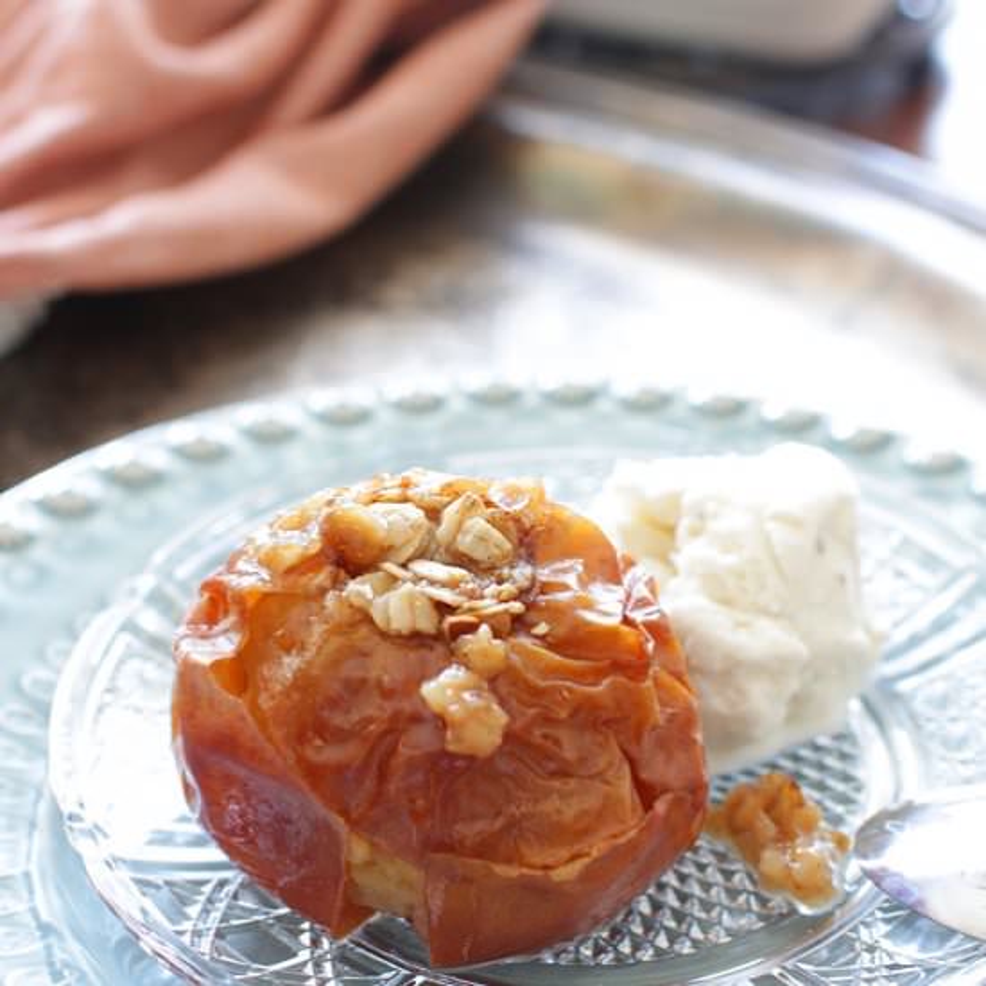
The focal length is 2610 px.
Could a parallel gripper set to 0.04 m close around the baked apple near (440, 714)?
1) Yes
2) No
2

